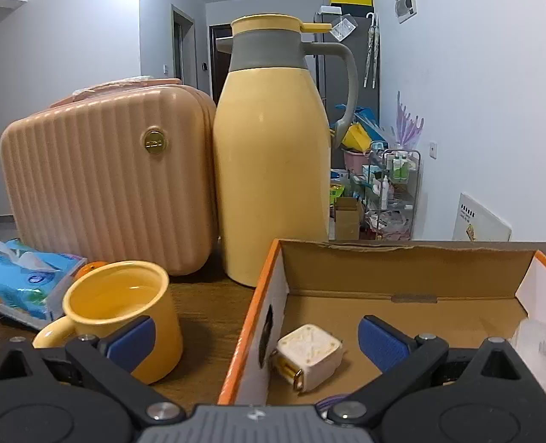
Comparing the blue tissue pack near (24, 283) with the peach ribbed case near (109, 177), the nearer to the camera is the blue tissue pack.
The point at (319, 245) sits 33 centimetres from the camera.
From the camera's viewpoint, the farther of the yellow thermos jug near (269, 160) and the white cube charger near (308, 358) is the yellow thermos jug.
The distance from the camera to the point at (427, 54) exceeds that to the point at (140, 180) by 119 centimetres.
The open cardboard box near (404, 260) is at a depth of 33 centimetres.
